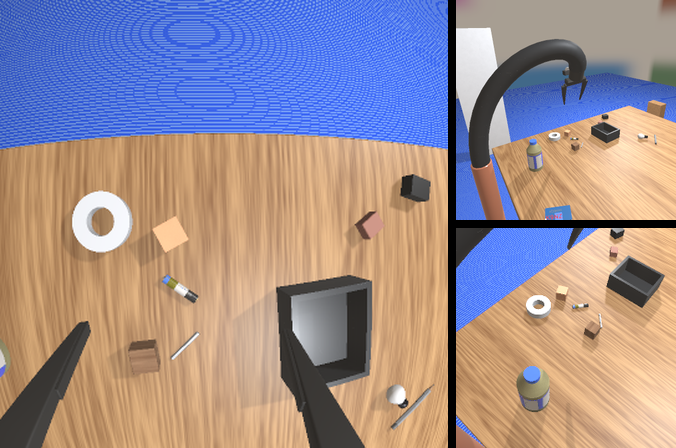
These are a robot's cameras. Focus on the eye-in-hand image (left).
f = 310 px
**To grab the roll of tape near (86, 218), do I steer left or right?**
It's left for the roll of tape near (86, 218).

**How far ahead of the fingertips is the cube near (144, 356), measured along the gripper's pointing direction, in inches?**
5.0 in.

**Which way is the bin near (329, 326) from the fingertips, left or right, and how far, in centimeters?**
Maybe 16.2 cm to the right.

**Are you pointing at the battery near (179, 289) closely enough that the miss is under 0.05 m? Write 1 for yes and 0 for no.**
0

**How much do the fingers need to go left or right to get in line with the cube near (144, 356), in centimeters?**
Around 6.2 cm to the left.

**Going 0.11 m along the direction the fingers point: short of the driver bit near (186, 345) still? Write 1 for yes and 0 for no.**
1

